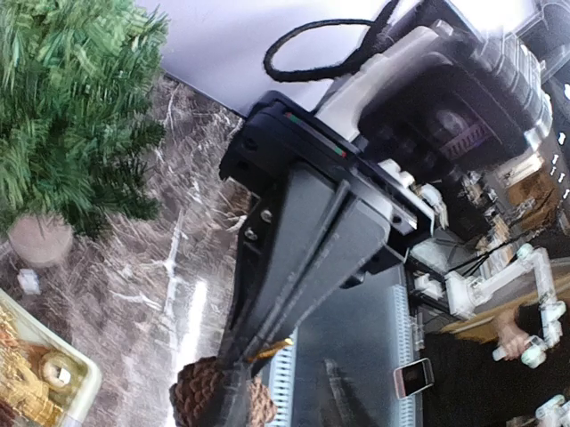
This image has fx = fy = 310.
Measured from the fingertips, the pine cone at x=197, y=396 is 1.2 inches away.
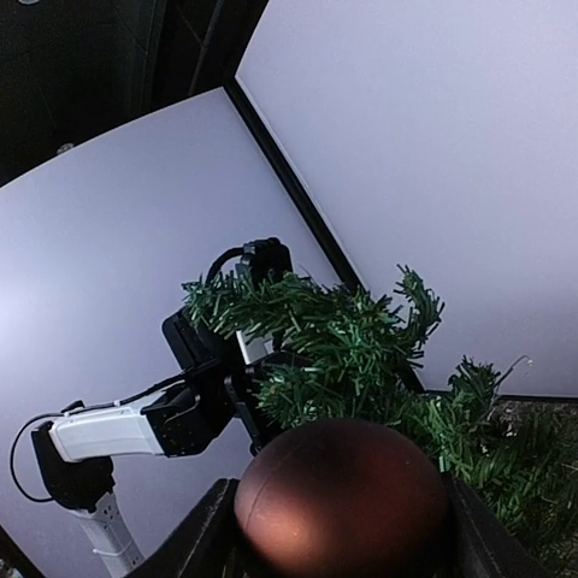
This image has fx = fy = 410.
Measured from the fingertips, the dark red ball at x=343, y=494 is 1.0 inches away.
